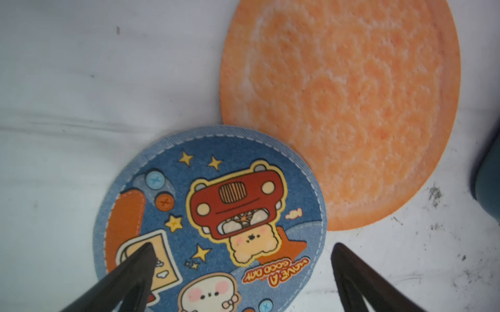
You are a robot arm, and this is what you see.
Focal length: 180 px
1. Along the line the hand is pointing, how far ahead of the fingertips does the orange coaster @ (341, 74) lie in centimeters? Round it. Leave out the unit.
8
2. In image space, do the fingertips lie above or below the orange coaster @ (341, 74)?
below
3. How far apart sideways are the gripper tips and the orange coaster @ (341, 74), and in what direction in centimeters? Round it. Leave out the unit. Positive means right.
7
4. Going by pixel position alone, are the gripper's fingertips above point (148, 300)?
yes
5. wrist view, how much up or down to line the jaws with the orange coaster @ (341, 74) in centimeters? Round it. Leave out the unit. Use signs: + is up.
8
